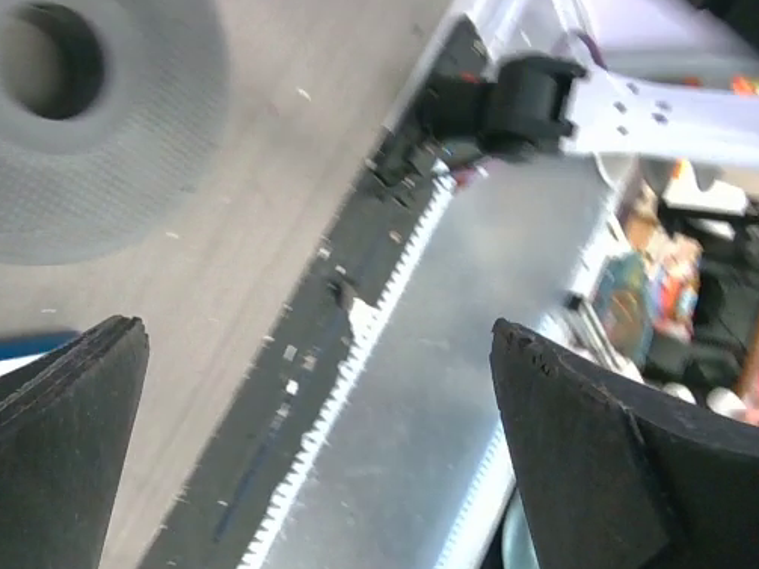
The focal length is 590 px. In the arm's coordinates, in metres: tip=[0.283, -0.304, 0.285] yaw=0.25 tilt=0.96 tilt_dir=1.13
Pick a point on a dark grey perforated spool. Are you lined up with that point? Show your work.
Dark grey perforated spool: pixel (15, 184)
Going straight down, the gripper lands at: (45, 235)
Gap right in the picture ≈ -0.012 m
Gap up in the picture ≈ 0.026 m
Picture right, in the arm's axes = (cos(yaw), sin(yaw)) = (cos(0.25), sin(0.25)) = (0.969, 0.247)
Picture up, in the arm's axes = (-sin(yaw), cos(yaw)) = (-0.247, 0.969)
Move = gap right × picture right + gap up × picture up = -0.012 × (0.969, 0.247) + 0.026 × (-0.247, 0.969) = (-0.018, 0.022) m
Goal = tip + move = (0.283, -0.304) + (-0.018, 0.022) = (0.265, -0.282) m
Length of the move = √((-0.018)² + 0.022²) = 0.028 m
Lined up (within 0.02 m)? 0.028 ≥ 0.02, so no
